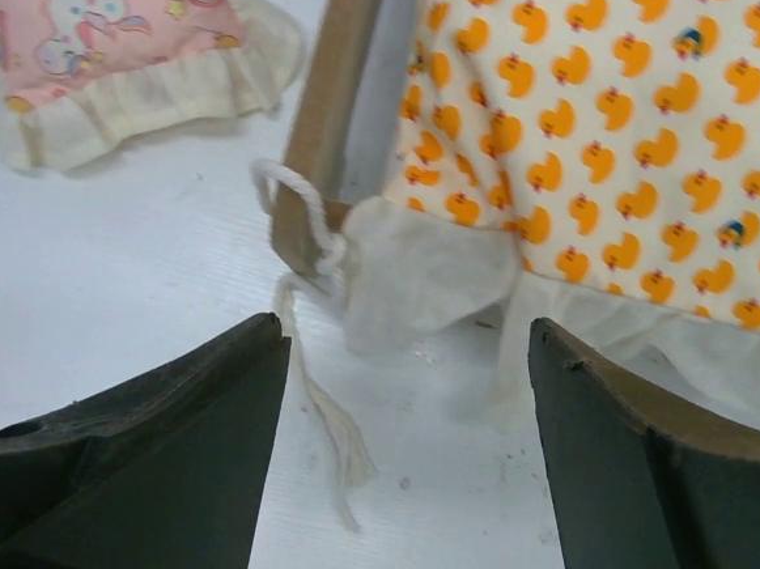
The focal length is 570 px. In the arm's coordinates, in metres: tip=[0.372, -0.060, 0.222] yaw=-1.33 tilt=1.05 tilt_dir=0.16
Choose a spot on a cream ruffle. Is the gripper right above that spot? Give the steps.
Cream ruffle: pixel (216, 84)
Going straight down, the gripper lands at: (378, 337)
Offset right in the image: about -0.095 m
Offset up in the image: about 0.147 m
Image right, in the arm's axes = (cos(yaw), sin(yaw)) = (cos(-1.33), sin(-1.33)) = (0.238, -0.971)
Image up, in the arm's axes = (-sin(yaw), cos(yaw)) = (0.971, 0.238)
Move = offset right * image right + offset up * image up = -0.095 * (0.238, -0.971) + 0.147 * (0.971, 0.238) = (0.120, 0.127) m
New position = tip + move = (0.372, -0.060) + (0.120, 0.127) = (0.492, 0.067) m
Length of the move = sqrt(0.120^2 + 0.127^2) = 0.175 m
Lined up (within 0.02 m)? 0.175 >= 0.02, so no
